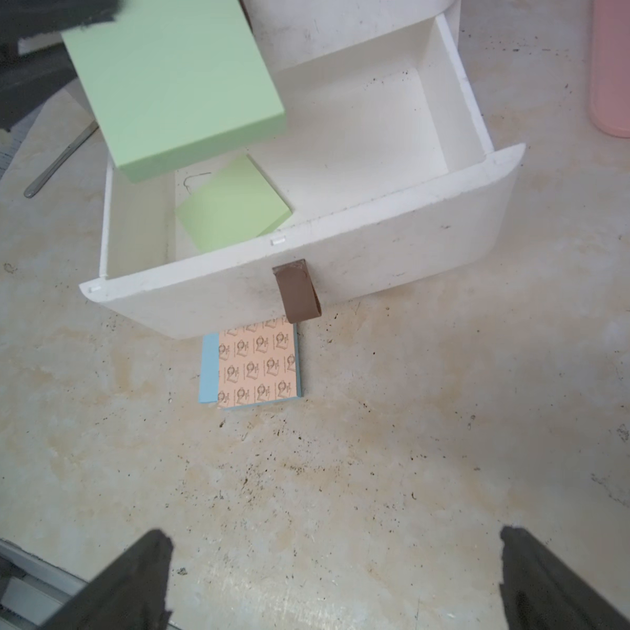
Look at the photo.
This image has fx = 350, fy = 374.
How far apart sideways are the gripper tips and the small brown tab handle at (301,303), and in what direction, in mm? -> Probably 24 mm left.
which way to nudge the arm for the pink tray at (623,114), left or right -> Right!
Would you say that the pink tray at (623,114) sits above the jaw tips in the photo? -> Yes.
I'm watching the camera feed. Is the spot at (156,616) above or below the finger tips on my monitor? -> In the camera image, the spot at (156,616) is below the finger tips.
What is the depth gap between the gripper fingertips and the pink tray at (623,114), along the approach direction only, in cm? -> Approx. 31.2 cm.
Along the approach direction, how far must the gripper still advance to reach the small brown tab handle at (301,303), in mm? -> I'd say 132 mm.
